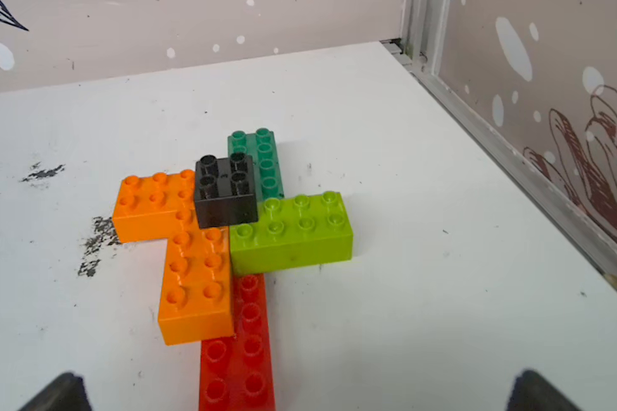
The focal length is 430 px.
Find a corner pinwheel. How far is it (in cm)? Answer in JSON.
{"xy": [207, 277], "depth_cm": 20.3}
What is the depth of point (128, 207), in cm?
23.6
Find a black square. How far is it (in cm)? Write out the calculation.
Pixel: (226, 191)
Opposite edges: (224, 157), (228, 226)
Size in the image = sqrt((228 - 224)^2 + (226 - 157)^2) = 69 px
Real size: about 3.7 cm
Depth = focal length * real size / size in the image = 430 * 3.7 / 69 = 23.1 cm
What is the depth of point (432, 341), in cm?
21.7
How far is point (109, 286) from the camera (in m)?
0.246
